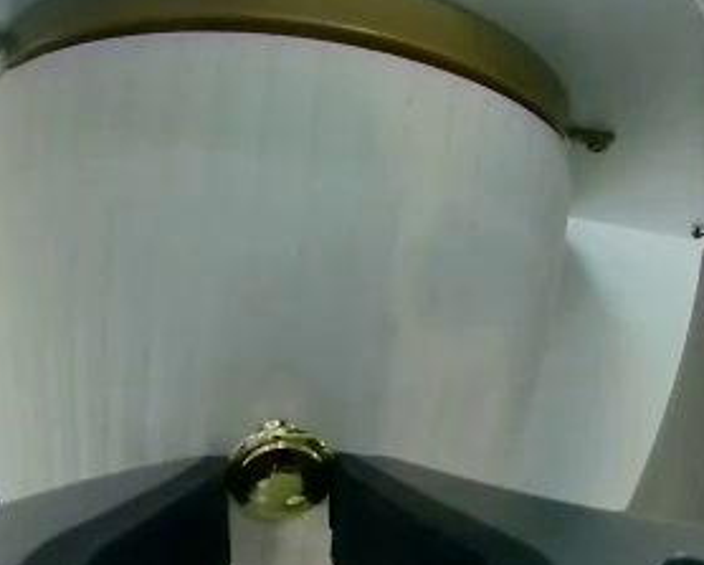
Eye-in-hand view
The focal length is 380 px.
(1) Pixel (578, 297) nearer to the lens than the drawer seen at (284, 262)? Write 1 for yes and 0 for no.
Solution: 0
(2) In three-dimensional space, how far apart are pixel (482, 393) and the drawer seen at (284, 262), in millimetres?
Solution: About 84 mm
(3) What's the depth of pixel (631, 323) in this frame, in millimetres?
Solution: About 660 mm
